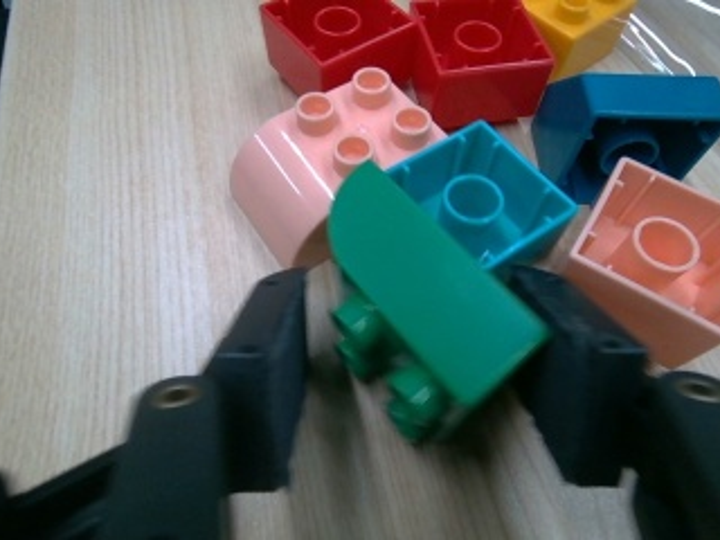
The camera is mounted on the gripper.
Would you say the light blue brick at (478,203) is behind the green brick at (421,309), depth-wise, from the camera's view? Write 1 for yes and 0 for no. 1
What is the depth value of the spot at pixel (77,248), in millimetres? About 124 millimetres
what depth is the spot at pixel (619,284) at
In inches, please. About 3.7 inches
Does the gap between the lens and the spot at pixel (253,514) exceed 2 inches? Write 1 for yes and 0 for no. 1
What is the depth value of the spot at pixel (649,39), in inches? About 6.4 inches
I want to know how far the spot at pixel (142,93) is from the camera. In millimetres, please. About 151 millimetres
